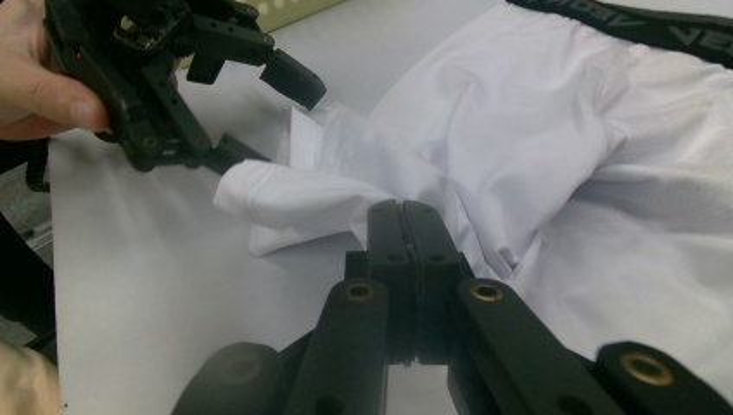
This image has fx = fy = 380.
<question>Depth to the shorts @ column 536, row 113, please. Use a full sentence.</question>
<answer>Along the camera's viewing axis, the shorts @ column 536, row 113 are 233 mm out.</answer>
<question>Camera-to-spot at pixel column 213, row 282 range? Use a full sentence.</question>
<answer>The spot at pixel column 213, row 282 appears at a camera distance of 194 mm.</answer>
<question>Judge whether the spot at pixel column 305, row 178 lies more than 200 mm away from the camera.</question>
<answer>no</answer>
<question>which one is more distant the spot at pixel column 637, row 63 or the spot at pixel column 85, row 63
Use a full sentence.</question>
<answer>Between the spot at pixel column 637, row 63 and the spot at pixel column 85, row 63, the one lying at greater depth is the spot at pixel column 637, row 63.</answer>
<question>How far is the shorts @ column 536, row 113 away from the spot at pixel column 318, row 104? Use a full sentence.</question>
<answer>The actual distance between the shorts @ column 536, row 113 and the spot at pixel column 318, row 104 is close to 146 mm.</answer>
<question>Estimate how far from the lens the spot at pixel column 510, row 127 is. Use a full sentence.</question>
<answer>By my estimate, the spot at pixel column 510, row 127 is 227 mm from the camera.</answer>
